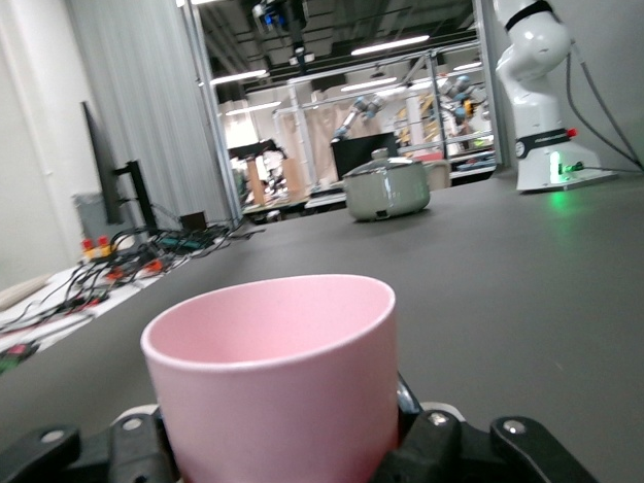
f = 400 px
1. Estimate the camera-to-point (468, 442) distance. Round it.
The depth is 10 cm.
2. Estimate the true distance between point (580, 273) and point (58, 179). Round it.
roughly 268 cm
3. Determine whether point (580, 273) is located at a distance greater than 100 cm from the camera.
nope
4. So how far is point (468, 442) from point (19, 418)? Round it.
Around 39 cm, point to point.
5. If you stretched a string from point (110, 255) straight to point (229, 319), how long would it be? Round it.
Somewhere around 132 cm.
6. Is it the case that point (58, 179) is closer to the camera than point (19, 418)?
nope
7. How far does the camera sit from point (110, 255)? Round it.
128 cm.
